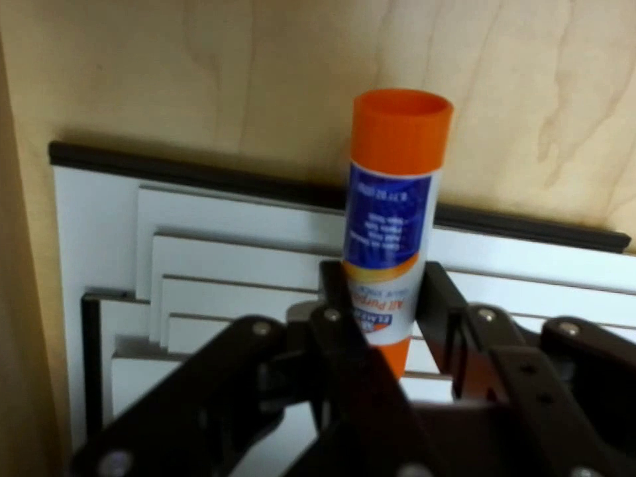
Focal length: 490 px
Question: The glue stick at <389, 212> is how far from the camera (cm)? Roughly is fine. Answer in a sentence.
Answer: From the lens, the glue stick at <389, 212> is about 14 cm away.

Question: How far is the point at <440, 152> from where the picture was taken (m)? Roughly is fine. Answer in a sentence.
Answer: Relative to the camera, the point at <440, 152> sits at a depth of 0.14 m.

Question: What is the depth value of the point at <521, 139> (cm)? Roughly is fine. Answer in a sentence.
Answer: In camera coordinates, the point at <521, 139> has a depth of 20 cm.

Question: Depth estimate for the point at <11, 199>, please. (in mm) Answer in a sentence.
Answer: Looking through the camera, the point at <11, 199> is about 168 mm away.

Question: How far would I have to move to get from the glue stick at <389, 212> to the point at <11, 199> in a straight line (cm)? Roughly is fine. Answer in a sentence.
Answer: The segment joining the glue stick at <389, 212> and the point at <11, 199> has a length of 13 cm.

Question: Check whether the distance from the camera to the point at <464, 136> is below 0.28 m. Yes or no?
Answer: yes

